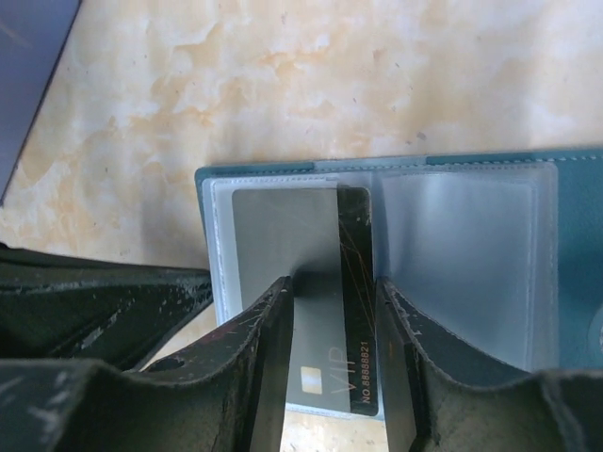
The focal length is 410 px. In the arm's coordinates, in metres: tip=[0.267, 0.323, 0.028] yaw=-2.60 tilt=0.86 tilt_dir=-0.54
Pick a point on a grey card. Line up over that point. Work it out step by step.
Grey card: pixel (284, 235)
Spot straight below the gripper: (335, 284)
Gap right in the picture ≈ -0.022 m
Gap up in the picture ≈ 0.016 m
Picture right, in the arm's axes = (cos(yaw), sin(yaw)) = (cos(-2.60), sin(-2.60)) = (-0.857, -0.516)
Picture up, in the arm's axes = (-sin(yaw), cos(yaw)) = (0.516, -0.857)
Move = gap right * picture right + gap up * picture up = -0.022 * (-0.857, -0.516) + 0.016 * (0.516, -0.857) = (0.027, -0.002) m
New position = tip + move = (0.267, 0.323) + (0.027, -0.002) = (0.294, 0.321) m
Distance to move = sqrt(0.027^2 + (-0.002)^2) = 0.027 m
Already lined up (within 0.02 m)? 0.027 >= 0.02, so no
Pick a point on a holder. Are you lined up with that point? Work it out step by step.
Holder: pixel (586, 217)
Spot straight below the gripper: (335, 284)
Gap right in the picture ≈ 0.078 m
Gap up in the picture ≈ 0.029 m
Picture right, in the arm's axes = (cos(yaw), sin(yaw)) = (cos(-2.60), sin(-2.60)) = (-0.857, -0.516)
Picture up, in the arm's axes = (-sin(yaw), cos(yaw)) = (0.516, -0.857)
Move = gap right * picture right + gap up * picture up = 0.078 * (-0.857, -0.516) + 0.029 * (0.516, -0.857) = (-0.052, -0.065) m
New position = tip + move = (0.267, 0.323) + (-0.052, -0.065) = (0.215, 0.258) m
Distance to move = sqrt((-0.052)^2 + (-0.065)^2) = 0.083 m
Lined up (within 0.02 m)? 0.083 >= 0.02, so no
